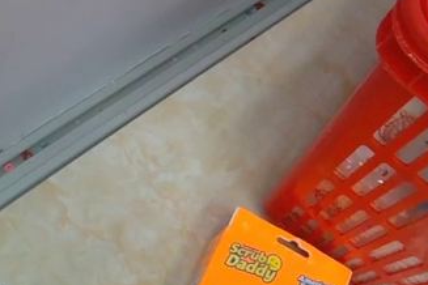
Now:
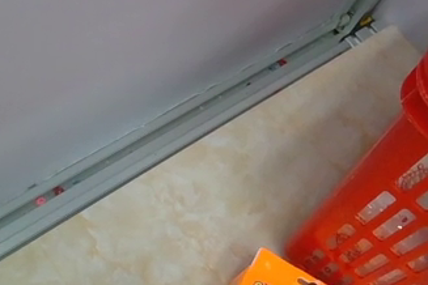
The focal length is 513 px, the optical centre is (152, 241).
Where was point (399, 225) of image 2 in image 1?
[380, 179]
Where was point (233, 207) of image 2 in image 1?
[209, 164]
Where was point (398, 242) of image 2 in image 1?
[378, 197]
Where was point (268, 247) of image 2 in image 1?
[246, 206]
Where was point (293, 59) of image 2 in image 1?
[271, 1]
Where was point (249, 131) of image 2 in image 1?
[224, 82]
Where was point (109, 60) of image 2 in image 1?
[67, 12]
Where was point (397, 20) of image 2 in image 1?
out of view
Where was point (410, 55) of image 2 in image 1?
out of view
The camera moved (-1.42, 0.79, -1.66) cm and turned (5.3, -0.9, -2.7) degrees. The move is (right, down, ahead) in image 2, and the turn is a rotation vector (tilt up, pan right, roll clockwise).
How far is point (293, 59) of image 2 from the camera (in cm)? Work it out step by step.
Match in image 1: (271, 1)
Lens distortion: small
Corrected for the turn = (271, 1) rotated by (-5.3, 0.9, 2.7) degrees = (285, 62)
Shift in x = 285 − 293 = -8 px, too small to triangulate
Depth by eye ≈ 57.7 cm
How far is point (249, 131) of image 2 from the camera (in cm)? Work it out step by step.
Match in image 1: (224, 82)
Lens distortion: small
Corrected for the turn = (224, 82) rotated by (-5.3, 0.9, 2.7) degrees = (237, 136)
Shift in x = 237 − 249 = -12 px
Pixels from centre = 237 − 152 = 85 px
Depth = (focal length × move right − pixels from centre × move ahead) / shift = (513 × (-1.42) − 85 × (-1.66)) / (-12) = (-728.46 − (-141.1)) / (-12) = -587.36 / (-12) = 48.9 cm
